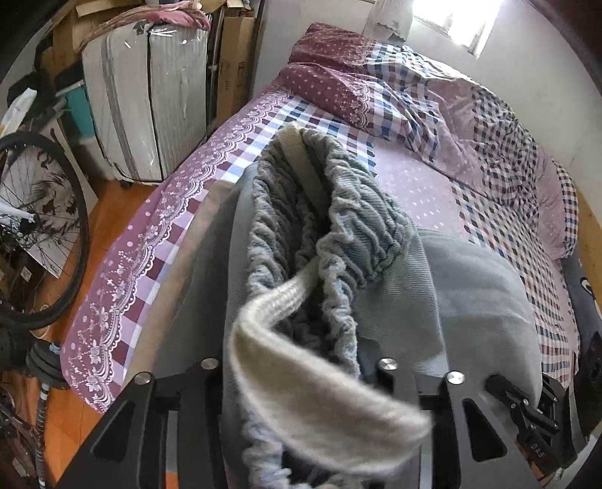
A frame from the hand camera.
nearer of the trousers at column 470, row 301 and the spot at pixel column 432, row 106:
The trousers at column 470, row 301
estimated 3D distance, the bed at column 433, row 188 to the trousers at column 470, row 301:
41.3 cm
estimated 3D distance, the spot at pixel column 440, row 106 to the spot at pixel column 341, row 234:
84.7 cm
